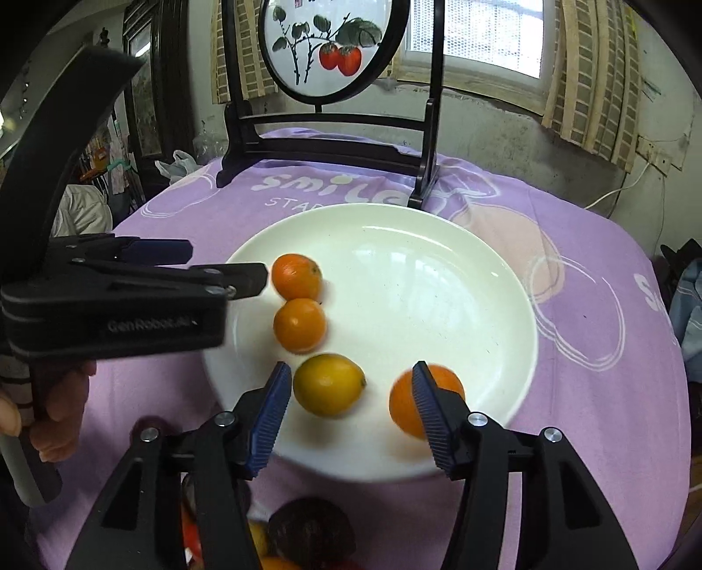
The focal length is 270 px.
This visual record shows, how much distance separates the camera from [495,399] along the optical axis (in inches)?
5.78

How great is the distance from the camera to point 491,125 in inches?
26.72

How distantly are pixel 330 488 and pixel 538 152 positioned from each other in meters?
1.029

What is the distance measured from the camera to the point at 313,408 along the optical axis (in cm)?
13.8

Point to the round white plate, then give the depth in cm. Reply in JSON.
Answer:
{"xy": [438, 271], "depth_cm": 24.1}

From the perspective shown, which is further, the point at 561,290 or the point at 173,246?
the point at 561,290

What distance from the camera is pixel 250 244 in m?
0.231

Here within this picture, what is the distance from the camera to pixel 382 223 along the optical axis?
271 mm

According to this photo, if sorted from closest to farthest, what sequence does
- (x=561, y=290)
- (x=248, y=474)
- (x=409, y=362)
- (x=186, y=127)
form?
1. (x=248, y=474)
2. (x=409, y=362)
3. (x=561, y=290)
4. (x=186, y=127)

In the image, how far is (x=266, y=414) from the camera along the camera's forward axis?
0.273 ft

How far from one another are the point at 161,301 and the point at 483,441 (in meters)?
0.106

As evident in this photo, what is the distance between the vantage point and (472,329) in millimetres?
200

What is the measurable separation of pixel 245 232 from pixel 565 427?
36.7cm

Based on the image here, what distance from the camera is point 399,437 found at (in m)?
0.145

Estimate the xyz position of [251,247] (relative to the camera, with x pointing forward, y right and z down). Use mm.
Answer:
(231, -92, -47)

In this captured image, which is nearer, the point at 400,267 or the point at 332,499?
the point at 332,499

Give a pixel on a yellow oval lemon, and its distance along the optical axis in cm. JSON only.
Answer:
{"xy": [329, 385], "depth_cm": 13.7}

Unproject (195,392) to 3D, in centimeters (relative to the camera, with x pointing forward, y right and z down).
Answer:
(16.9, -11.8, 7.0)

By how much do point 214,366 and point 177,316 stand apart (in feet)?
0.291
